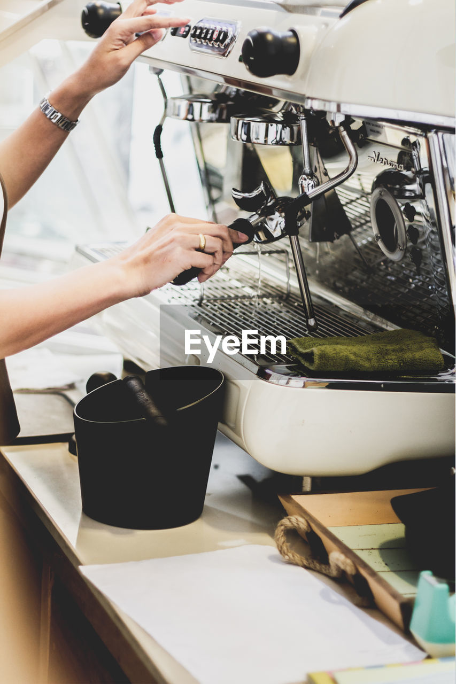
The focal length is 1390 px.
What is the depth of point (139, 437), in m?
1.574
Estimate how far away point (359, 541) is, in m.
1.540
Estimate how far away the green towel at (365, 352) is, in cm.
160.4
